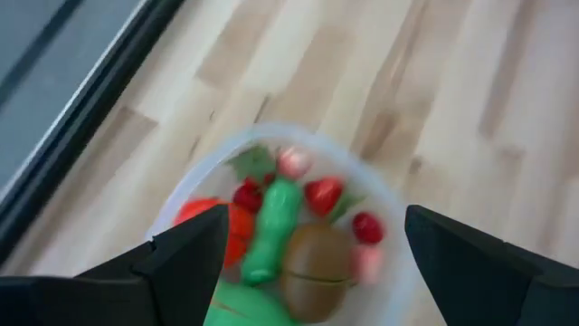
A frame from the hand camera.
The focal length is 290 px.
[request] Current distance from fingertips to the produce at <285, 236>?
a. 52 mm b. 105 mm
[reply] b.
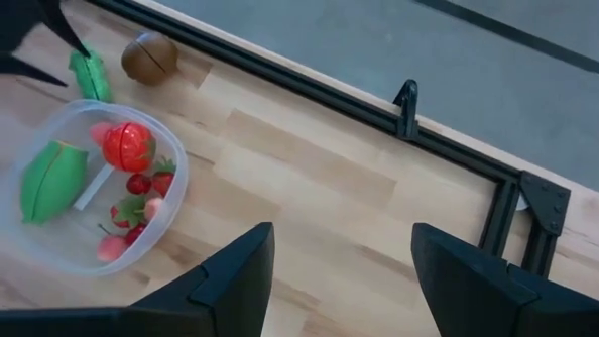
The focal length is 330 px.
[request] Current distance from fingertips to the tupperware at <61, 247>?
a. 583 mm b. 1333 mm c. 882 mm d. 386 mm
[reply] d.
